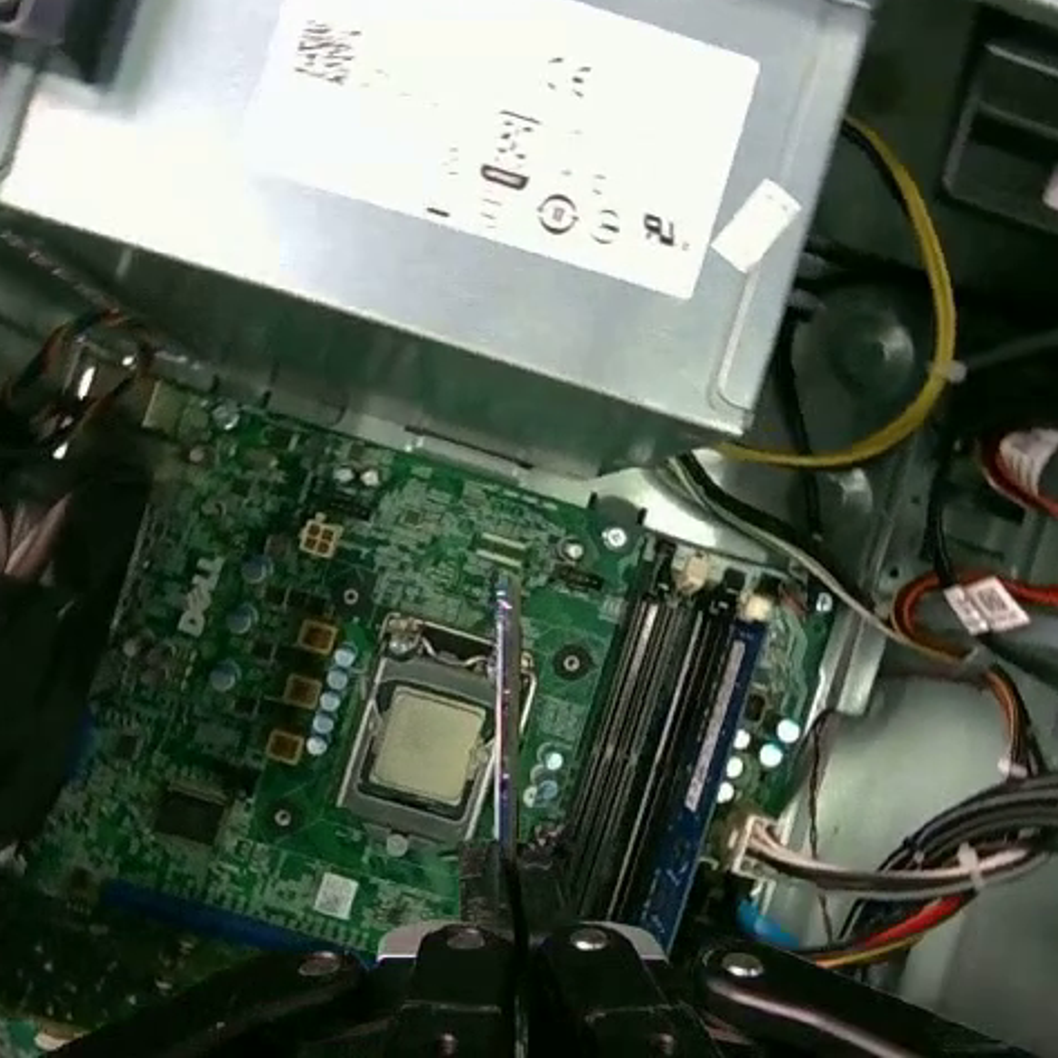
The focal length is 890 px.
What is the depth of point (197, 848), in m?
0.286
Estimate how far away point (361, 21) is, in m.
0.146
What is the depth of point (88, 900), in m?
0.273
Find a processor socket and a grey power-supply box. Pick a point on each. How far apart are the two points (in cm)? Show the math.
Processor socket: pixel (419, 752), depth ≈ 28.3 cm
Grey power-supply box: pixel (417, 186), depth ≈ 14.6 cm
Offset across the image ≈ 12.7 cm
Depth offset = 28.3 - 14.6 = 13.7 cm
Straight-line distance = sqrt(offset across the image^2 + depth offset^2) = sqrt(12.7^2 + 13.7^2) = 18.7 cm
